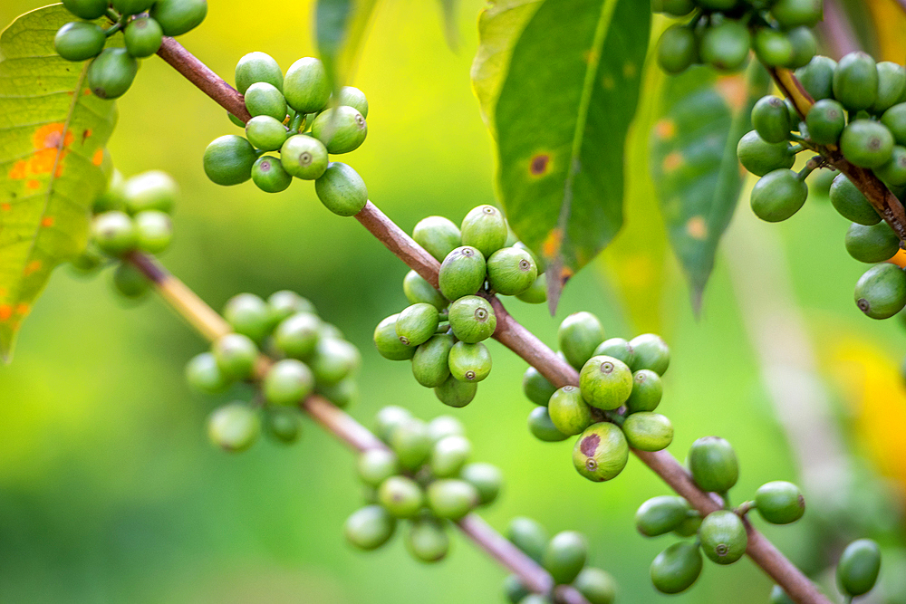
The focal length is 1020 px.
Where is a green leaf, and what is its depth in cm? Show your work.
Pixel: (701, 160)
Edge pixels: (696, 311), (712, 70)
Apparent size = √((712 − 696)² + (311 − 70)²) = 242 px
Actual size ≈ 7.5 cm
Depth = focal length × actual size ÷ apparent size = 1020 × 7.5 ÷ 242 = 31.6 cm
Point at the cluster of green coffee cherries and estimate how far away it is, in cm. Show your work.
Pixel: (457, 302)
Edge pixels: (423, 385), (497, 209)
Apparent size = √((497 − 423)² + (385 − 209)²) = 191 px
Actual size ≈ 4.3 cm
Depth = focal length × actual size ÷ apparent size = 1020 × 4.3 ÷ 191 = 23.0 cm
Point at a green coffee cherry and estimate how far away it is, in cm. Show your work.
Pixel: (601, 452)
Edge pixels: (589, 479), (612, 424)
Apparent size = √((612 − 589)² + (479 − 424)²) = 60 px
Actual size ≈ 1.3 cm
Depth = focal length × actual size ÷ apparent size = 1020 × 1.3 ÷ 60 = 22.1 cm
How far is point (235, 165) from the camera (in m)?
0.232
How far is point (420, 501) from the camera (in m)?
0.322
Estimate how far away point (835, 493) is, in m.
0.438
